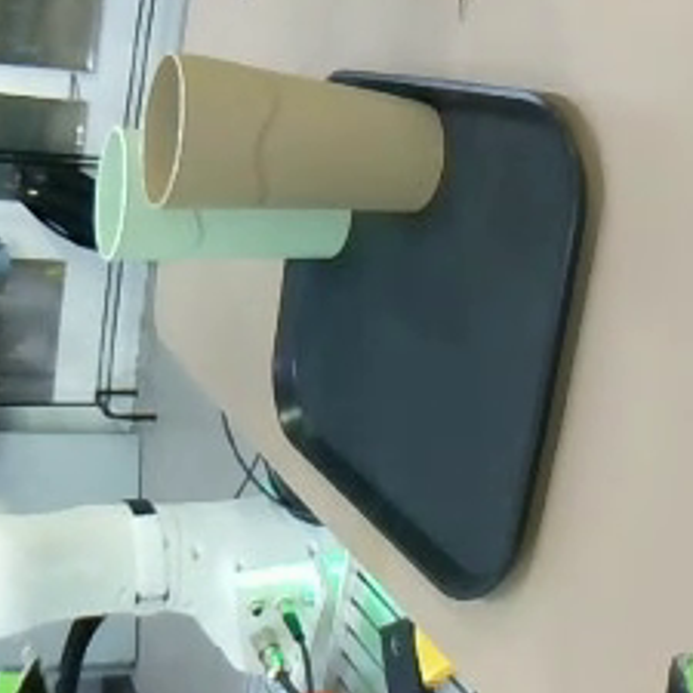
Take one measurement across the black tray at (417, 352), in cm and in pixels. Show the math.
Real size: about 26.4 cm
Edges: (385, 534), (464, 85)
Size in the image = sqrt((464 - 385)^2 + (534 - 85)^2) = 456 px
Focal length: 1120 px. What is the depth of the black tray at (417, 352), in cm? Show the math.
Depth = focal length * real size / size in the image = 1120 * 26.4 / 456 = 64.8 cm
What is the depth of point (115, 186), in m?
0.724
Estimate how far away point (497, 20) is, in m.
0.570
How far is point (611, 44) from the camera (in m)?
0.483
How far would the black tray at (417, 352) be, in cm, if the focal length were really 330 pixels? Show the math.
Depth = focal length * real size / size in the image = 330 * 26.4 / 456 = 19.1 cm
